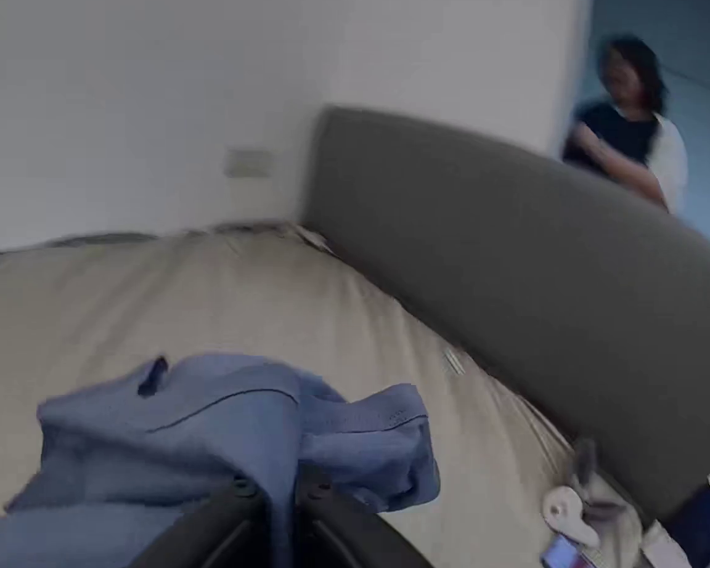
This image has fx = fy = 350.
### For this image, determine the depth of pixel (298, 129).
around 1209 millimeters

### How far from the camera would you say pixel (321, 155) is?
around 1194 millimeters

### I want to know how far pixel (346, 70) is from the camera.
around 1119 millimeters

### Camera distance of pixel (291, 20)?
around 971 millimeters

